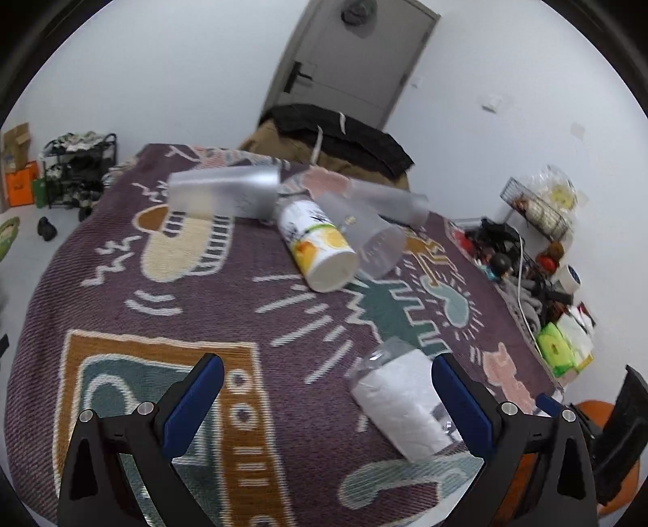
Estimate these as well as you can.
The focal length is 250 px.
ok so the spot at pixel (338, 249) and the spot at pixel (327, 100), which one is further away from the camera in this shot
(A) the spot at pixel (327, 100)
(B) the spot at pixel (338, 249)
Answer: A
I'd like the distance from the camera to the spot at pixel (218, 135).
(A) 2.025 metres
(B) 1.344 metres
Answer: B
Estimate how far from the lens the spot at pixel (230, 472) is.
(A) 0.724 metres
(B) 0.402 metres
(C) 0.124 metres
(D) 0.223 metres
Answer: C
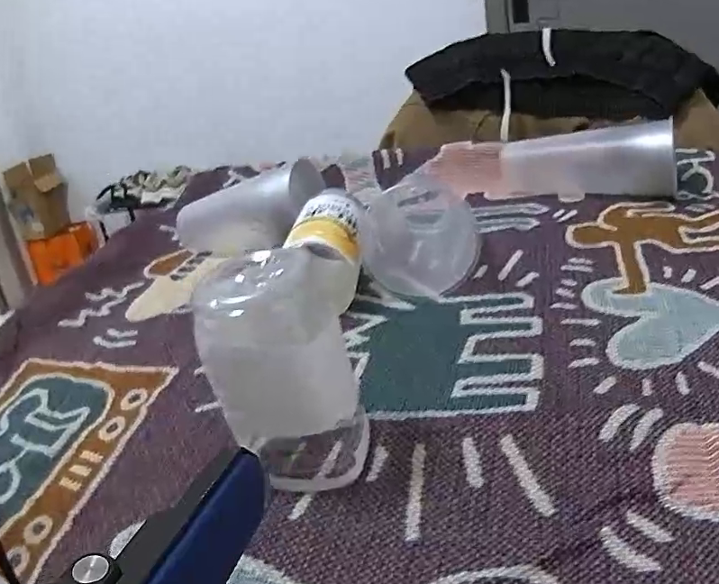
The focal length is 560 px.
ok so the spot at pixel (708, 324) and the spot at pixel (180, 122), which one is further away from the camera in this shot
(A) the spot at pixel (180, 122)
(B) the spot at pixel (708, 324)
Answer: A
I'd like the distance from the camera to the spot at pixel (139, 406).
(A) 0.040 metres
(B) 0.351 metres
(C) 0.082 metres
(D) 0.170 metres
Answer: B
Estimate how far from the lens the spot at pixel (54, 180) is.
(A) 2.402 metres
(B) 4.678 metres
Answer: A
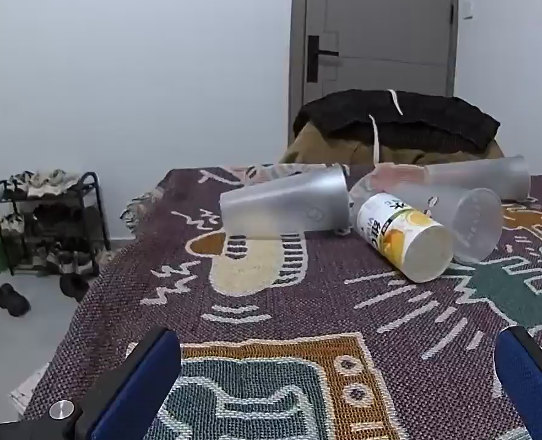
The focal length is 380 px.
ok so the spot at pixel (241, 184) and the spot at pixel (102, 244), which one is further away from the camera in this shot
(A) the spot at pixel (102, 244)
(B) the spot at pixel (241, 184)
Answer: A
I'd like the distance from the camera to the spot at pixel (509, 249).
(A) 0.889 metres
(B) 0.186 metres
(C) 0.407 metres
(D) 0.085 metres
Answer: C
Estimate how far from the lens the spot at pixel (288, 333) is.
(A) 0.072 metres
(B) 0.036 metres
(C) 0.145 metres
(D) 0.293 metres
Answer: D
